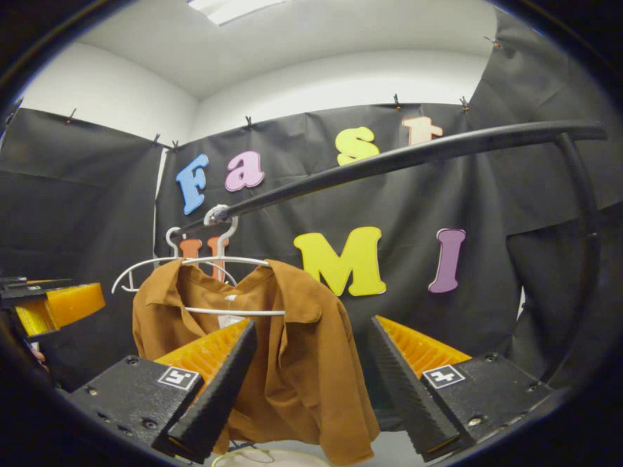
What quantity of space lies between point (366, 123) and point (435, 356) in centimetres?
118.0

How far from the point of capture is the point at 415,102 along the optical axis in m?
1.002

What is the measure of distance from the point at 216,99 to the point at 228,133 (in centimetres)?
156.1

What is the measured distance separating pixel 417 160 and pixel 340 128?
1.038m

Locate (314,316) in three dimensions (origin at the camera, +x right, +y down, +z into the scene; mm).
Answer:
(4, 129, 289)

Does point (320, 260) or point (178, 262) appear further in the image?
point (320, 260)

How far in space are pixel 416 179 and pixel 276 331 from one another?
0.880 meters

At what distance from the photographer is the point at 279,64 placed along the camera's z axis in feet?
6.033

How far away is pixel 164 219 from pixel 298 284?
1.144 meters

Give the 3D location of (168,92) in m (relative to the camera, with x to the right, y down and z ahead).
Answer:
(-1.698, -1.901, 1.725)

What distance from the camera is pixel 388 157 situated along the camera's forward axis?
15.6 cm

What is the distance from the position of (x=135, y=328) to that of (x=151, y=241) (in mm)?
883

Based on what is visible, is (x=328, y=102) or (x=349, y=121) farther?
(x=328, y=102)

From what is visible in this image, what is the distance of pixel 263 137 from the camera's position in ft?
3.507

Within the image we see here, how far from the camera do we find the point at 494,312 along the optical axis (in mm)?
679

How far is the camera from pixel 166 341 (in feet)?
0.916

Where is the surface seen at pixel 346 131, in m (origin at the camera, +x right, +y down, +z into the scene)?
(0.176, -0.578, 1.008)

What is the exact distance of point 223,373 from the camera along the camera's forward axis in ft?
0.257

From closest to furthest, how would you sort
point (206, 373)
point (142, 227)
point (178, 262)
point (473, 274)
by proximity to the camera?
point (206, 373), point (178, 262), point (473, 274), point (142, 227)

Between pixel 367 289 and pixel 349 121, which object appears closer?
pixel 367 289

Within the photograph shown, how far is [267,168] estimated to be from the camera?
1025mm

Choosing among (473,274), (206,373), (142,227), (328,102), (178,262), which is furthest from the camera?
(328,102)

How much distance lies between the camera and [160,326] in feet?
0.942
